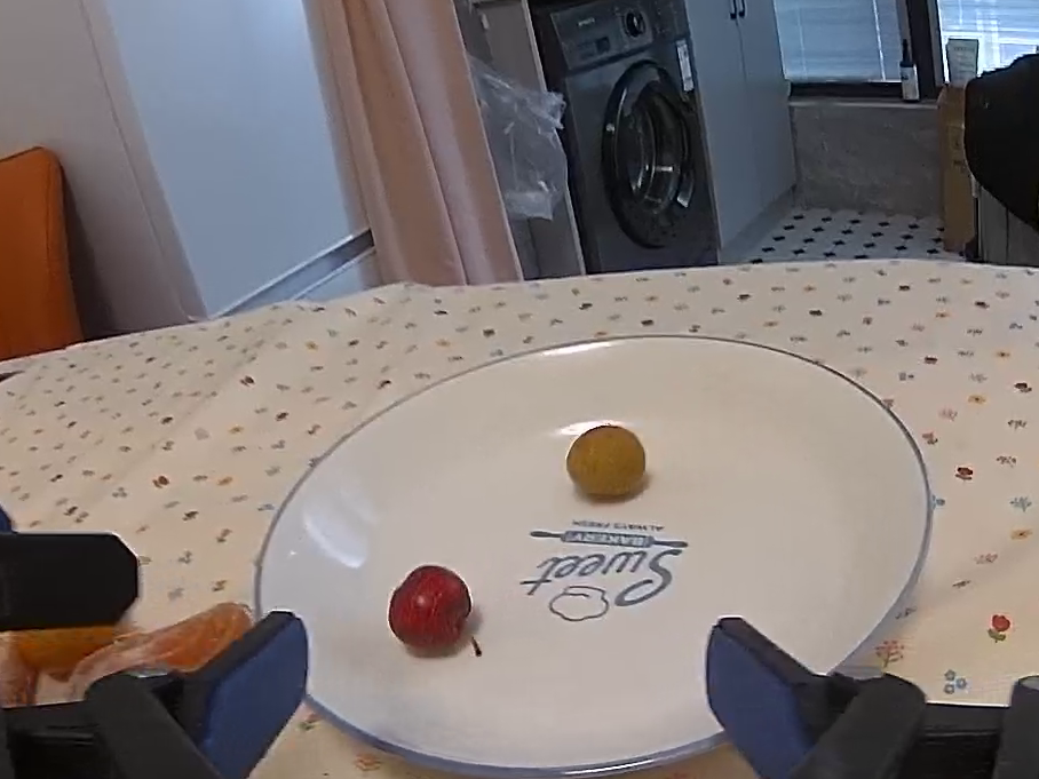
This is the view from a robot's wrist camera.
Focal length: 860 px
To keep the small red fruit at (430,607) from colliding with the yellow-brown round fruit at (604,459), which sideways direction in the image should it not be moved, left or right? Format: JSON
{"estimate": "right"}
If the camera image were flipped horizontally, on which side of the yellow-brown round fruit at (604,459) would the small red fruit at (430,607) appear, right or left? Format: JSON
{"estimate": "right"}
